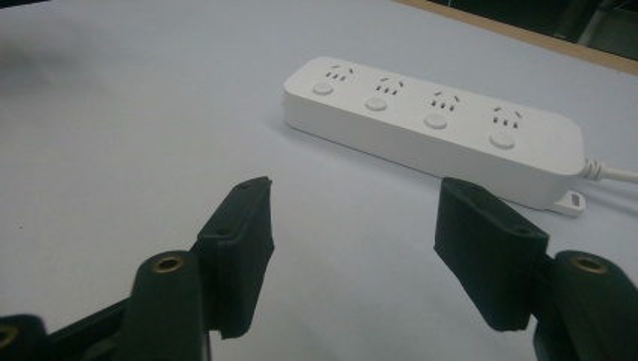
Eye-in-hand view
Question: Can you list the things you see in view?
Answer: A white power strip with its cord, on a pale tabletop

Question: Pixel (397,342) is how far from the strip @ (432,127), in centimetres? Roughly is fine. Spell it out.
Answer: Thirteen centimetres

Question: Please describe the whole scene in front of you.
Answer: A white power strip with four outlets and four round buttons lies on a pale tabletop, with its cord leading off to the right. My two dark gripper fingers are open in the foreground. A brownish edge and a dark area are visible at the top right.

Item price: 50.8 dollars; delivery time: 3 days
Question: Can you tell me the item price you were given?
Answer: 50.8 dollars

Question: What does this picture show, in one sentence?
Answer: It shows a white power strip lying on a pale surface beyond my open, dark gripper fingers.

